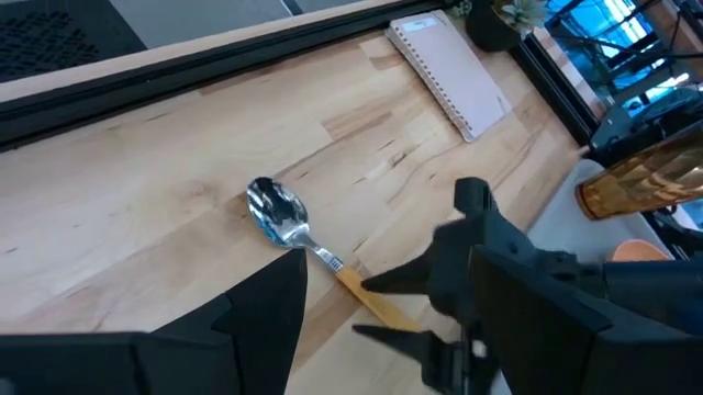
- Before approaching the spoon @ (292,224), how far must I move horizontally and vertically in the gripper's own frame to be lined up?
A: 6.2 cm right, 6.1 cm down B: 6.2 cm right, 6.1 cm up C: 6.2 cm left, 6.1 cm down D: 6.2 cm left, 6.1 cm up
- C
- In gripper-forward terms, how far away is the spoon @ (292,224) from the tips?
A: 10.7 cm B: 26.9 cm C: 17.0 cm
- C
